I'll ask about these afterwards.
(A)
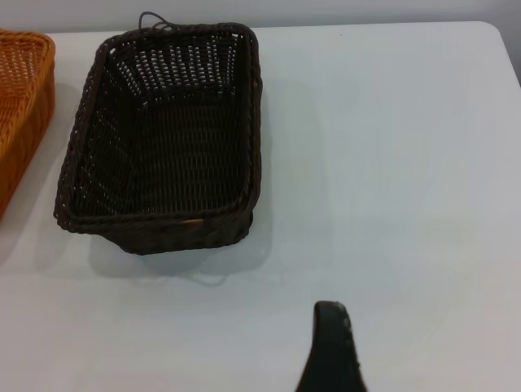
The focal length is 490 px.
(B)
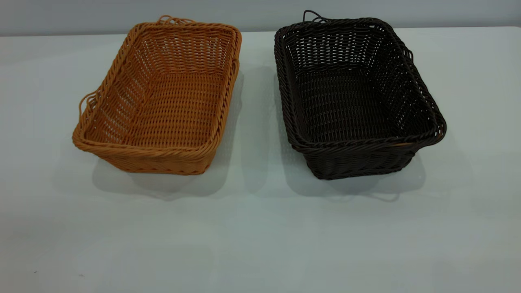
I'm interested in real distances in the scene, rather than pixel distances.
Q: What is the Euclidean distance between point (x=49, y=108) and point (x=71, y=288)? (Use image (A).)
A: 0.243 metres
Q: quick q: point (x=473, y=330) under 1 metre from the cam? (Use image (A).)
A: Yes
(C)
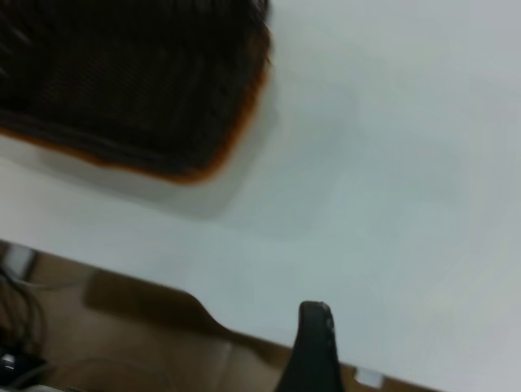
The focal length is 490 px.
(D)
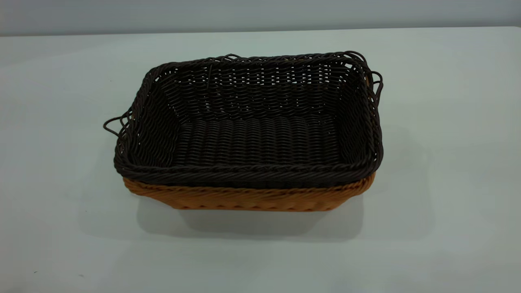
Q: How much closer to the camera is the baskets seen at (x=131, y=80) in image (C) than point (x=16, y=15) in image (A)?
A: 0.190 metres
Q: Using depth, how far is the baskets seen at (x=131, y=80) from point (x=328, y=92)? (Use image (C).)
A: 0.226 metres
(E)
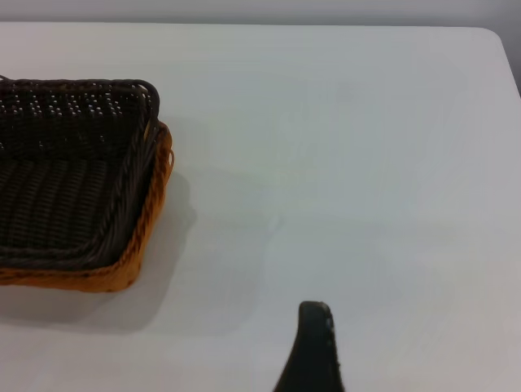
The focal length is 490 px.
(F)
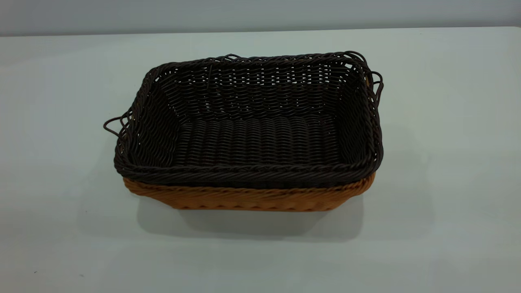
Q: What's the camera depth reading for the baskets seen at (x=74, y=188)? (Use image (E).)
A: 0.556 metres
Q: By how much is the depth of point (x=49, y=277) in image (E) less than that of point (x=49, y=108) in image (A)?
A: 0.190 metres
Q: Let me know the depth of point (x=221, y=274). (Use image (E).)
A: 0.512 metres
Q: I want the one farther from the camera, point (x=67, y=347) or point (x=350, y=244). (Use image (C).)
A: Point (x=67, y=347)
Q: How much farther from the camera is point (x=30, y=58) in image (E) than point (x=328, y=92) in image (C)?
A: 0.121 metres
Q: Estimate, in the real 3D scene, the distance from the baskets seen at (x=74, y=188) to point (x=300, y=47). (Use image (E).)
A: 0.360 metres
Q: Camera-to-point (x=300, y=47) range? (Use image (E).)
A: 0.696 metres
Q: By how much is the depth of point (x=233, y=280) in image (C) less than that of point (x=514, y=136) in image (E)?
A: 0.091 metres
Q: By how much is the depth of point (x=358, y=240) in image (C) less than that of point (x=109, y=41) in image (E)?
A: 0.191 metres
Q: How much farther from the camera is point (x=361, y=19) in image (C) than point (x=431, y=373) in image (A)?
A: 0.140 metres
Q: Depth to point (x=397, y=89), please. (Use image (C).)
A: 0.566 metres
